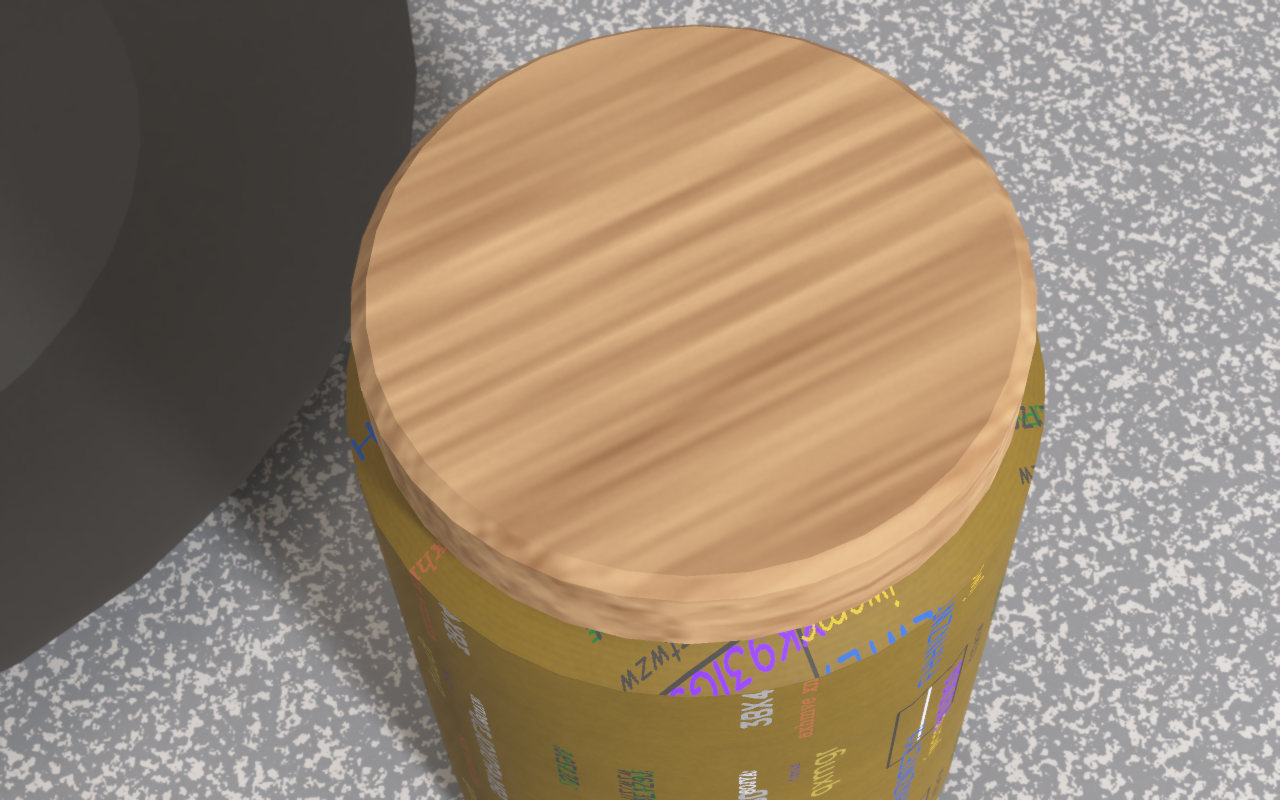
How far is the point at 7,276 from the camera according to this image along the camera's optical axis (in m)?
0.383

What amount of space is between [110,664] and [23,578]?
0.021 meters

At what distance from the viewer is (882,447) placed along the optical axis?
21.9 centimetres

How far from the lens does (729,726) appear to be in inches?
9.27

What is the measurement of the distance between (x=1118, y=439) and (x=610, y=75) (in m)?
0.153

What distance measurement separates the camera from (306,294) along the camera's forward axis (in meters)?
0.363

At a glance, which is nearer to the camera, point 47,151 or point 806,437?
point 806,437

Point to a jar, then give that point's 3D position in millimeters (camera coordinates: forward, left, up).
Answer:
[696, 421], at (222, -6, -2)

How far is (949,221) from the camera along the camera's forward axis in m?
0.234

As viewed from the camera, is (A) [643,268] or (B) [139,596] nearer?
(A) [643,268]

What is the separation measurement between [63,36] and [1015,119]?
0.191 metres

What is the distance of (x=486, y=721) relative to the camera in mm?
260

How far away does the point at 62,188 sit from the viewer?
393 mm

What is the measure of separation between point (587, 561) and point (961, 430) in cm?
4.3

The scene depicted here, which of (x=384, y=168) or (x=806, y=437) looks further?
(x=384, y=168)

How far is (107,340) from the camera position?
0.371 metres

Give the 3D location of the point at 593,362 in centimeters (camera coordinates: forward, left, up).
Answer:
(22.6, 0.5, 0.4)

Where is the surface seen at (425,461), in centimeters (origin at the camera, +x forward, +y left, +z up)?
(22.0, 2.3, -0.7)
